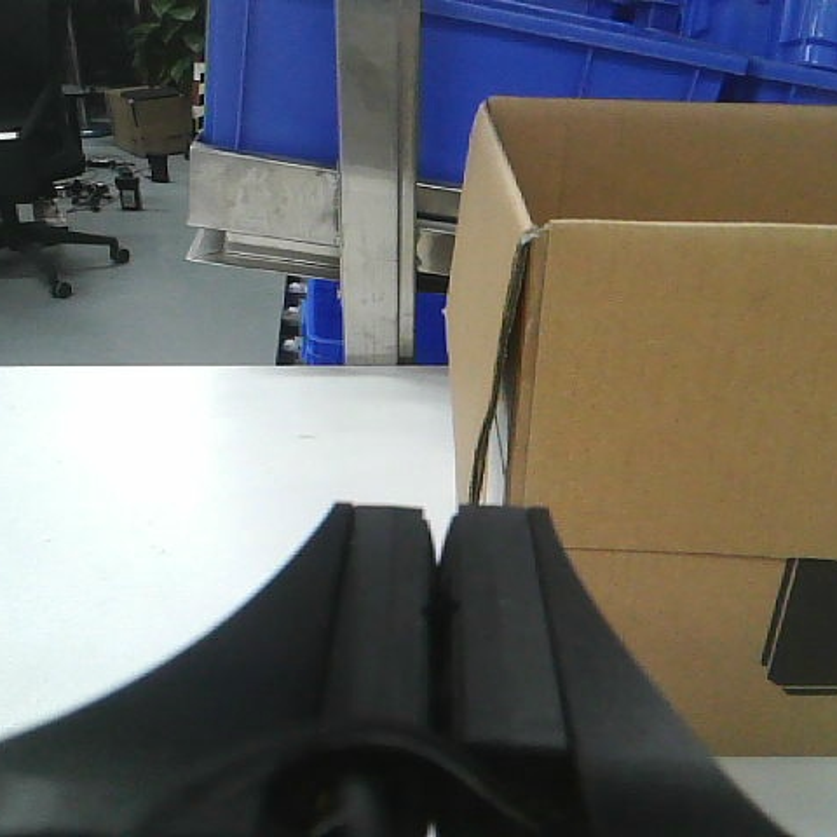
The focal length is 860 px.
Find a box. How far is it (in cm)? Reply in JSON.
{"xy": [726, 309], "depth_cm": 30.1}
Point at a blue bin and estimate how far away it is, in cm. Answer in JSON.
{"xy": [272, 47], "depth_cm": 72.4}
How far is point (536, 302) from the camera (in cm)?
30.3
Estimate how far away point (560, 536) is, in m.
0.346
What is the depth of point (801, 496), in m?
0.337
